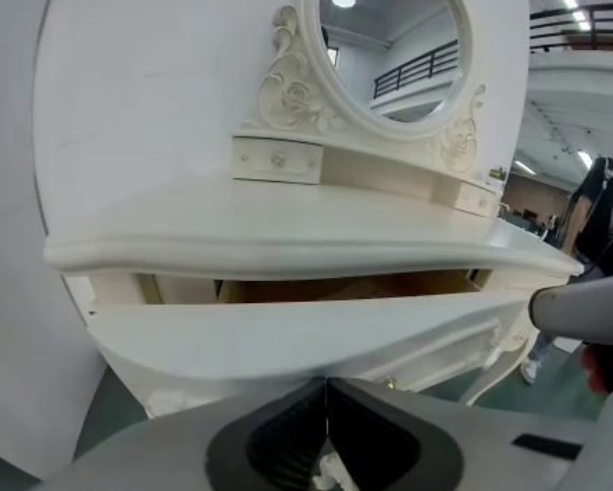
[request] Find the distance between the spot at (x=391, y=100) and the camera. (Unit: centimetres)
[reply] approx. 409.8 centimetres
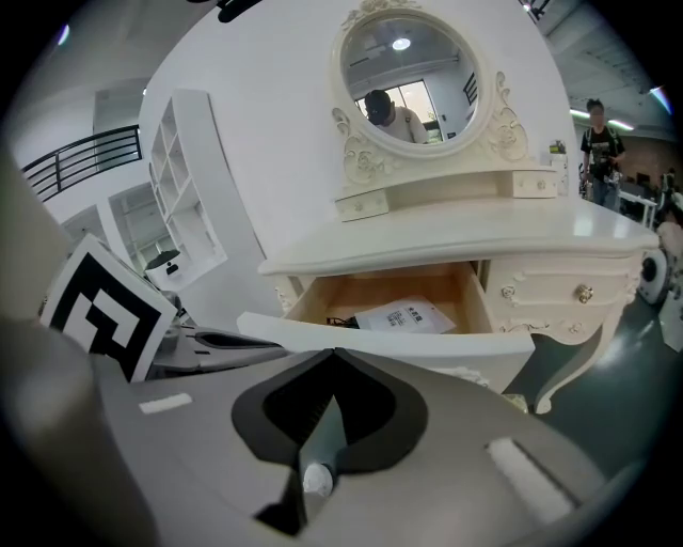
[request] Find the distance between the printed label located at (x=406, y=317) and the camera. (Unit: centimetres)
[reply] approx. 27.5 centimetres
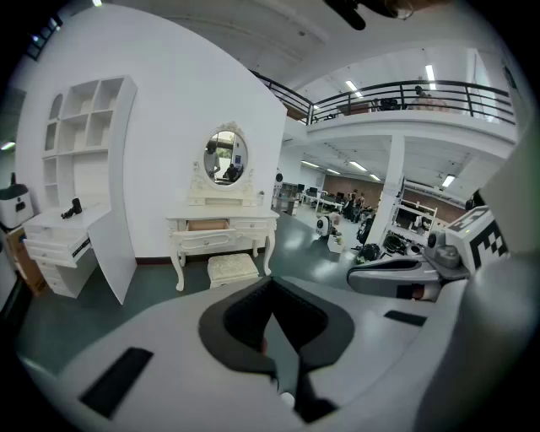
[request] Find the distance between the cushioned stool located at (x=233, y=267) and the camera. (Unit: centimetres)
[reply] approx. 91.5 centimetres
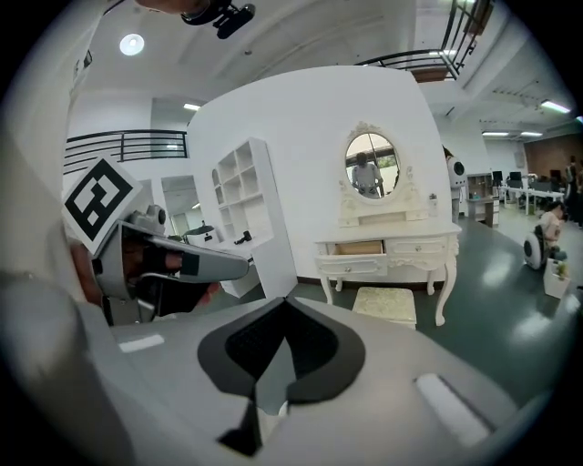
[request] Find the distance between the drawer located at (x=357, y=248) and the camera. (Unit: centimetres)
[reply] approx. 92.4 centimetres
